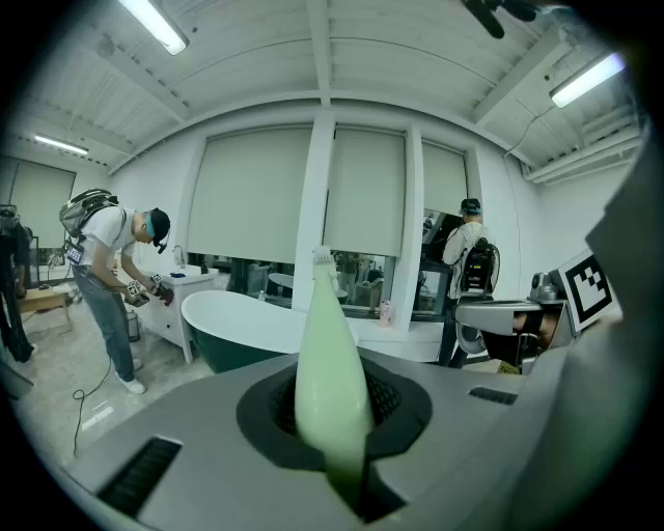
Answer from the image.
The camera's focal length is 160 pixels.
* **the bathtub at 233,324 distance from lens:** 1.189 m
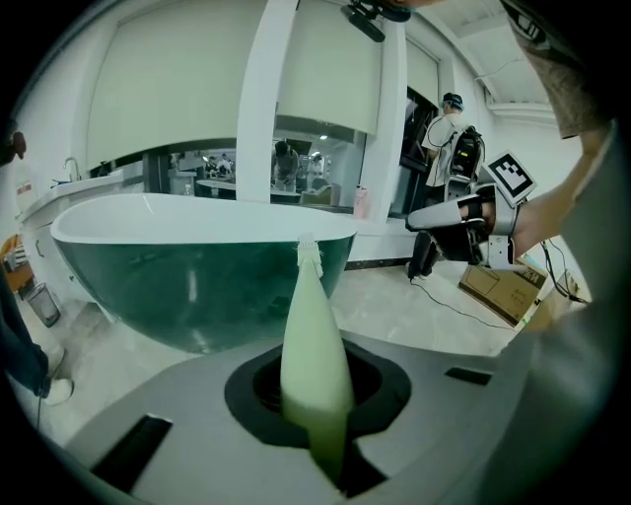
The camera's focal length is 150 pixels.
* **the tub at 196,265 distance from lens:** 0.282 m
